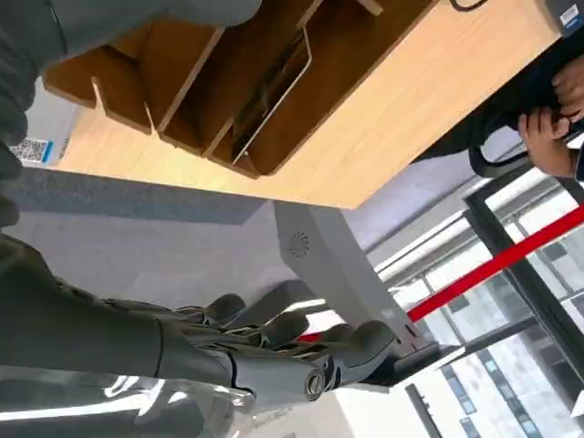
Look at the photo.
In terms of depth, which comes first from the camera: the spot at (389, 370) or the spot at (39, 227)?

spot at (389, 370)

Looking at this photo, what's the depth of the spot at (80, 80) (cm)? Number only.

18.1

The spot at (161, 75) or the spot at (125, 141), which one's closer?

spot at (161, 75)

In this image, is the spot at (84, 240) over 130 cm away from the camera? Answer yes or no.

yes

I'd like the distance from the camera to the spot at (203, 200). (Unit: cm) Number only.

189.4

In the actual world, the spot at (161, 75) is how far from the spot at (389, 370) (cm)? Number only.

99.2

